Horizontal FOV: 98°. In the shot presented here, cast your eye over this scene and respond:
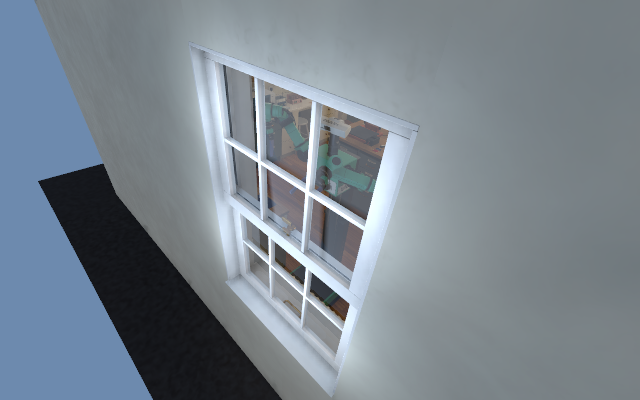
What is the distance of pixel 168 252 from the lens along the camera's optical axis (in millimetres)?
2578

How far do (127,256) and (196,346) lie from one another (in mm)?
1218

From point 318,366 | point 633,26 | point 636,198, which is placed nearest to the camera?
point 633,26

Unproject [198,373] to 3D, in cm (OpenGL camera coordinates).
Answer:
(-84.2, -120.2, -195.6)

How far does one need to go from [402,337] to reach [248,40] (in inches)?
34.19

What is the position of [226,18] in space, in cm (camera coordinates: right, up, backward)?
(-24.3, 47.1, -73.3)

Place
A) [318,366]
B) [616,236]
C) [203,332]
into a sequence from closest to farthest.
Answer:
[616,236], [318,366], [203,332]

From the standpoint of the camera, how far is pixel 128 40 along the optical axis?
1.241 metres

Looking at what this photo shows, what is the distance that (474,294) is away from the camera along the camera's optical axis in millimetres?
552

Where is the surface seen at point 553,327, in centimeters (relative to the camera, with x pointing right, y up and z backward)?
(39.2, -21.4, -47.3)

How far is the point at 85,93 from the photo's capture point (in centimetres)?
230.5

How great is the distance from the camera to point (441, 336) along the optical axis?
65.8 cm

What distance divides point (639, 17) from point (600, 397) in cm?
56.0

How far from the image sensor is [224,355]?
6.772 ft

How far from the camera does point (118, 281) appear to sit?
2465 millimetres

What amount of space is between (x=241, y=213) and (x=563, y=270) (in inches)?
42.80

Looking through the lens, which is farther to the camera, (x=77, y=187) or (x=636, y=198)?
(x=77, y=187)

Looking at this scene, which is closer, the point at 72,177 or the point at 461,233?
the point at 461,233

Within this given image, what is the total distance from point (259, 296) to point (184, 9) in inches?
52.42

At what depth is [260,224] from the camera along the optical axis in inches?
45.68

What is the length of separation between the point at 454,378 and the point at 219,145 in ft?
3.525

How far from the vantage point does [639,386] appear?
421 mm

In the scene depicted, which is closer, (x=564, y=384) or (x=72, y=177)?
(x=564, y=384)
